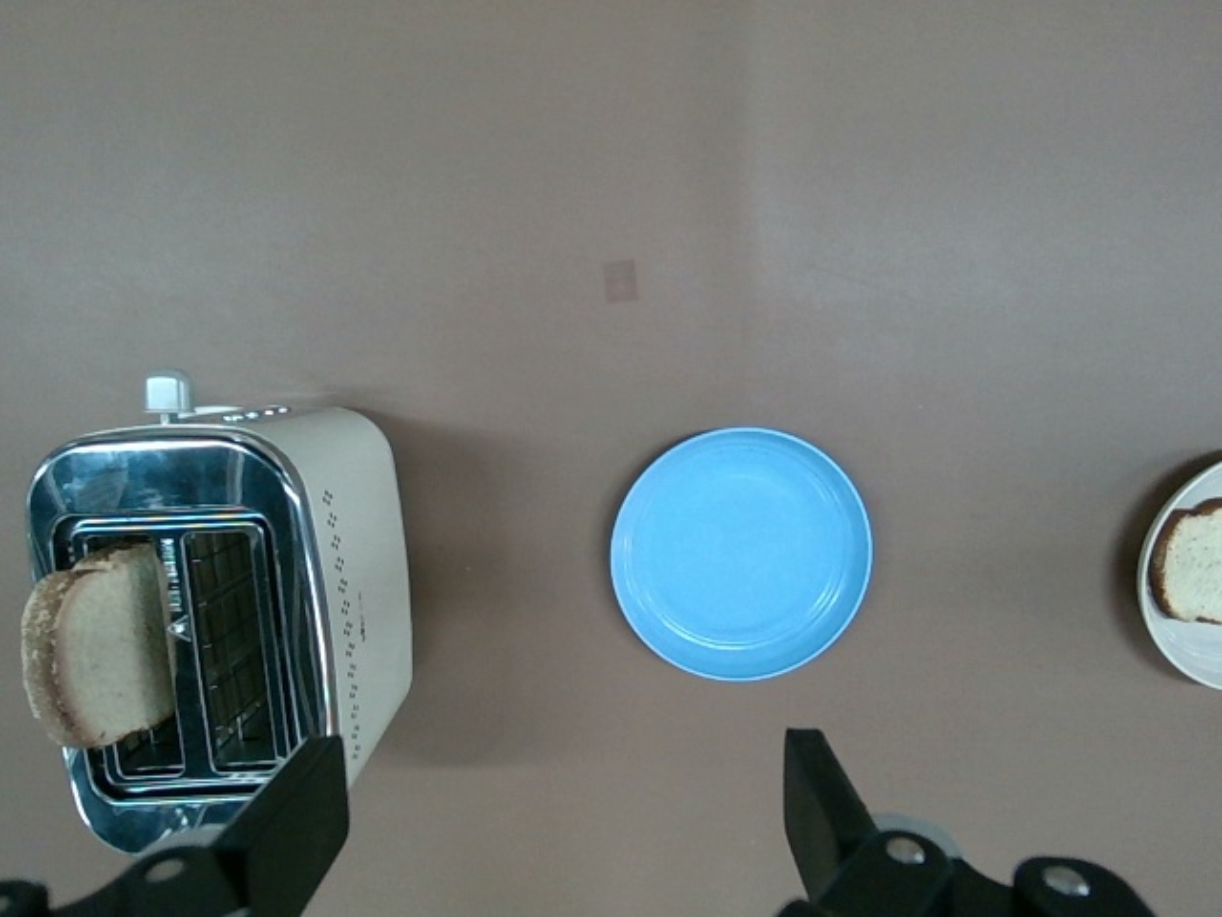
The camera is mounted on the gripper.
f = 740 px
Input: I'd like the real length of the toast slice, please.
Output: ~9.8 cm.
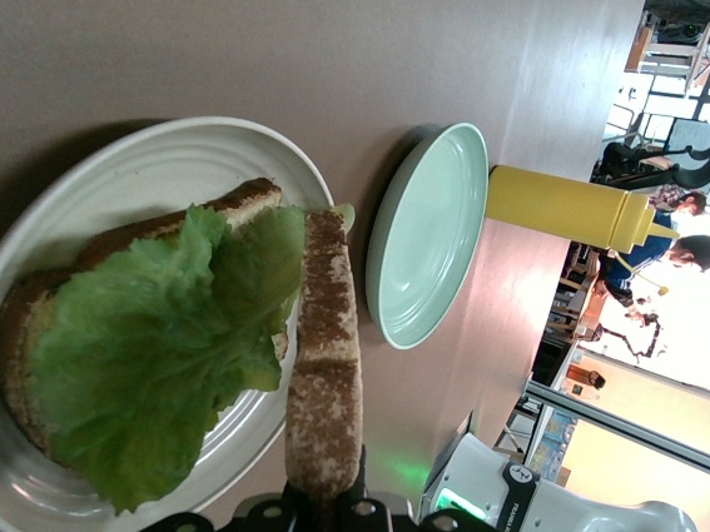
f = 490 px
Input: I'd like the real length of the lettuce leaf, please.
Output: ~14.5 cm.
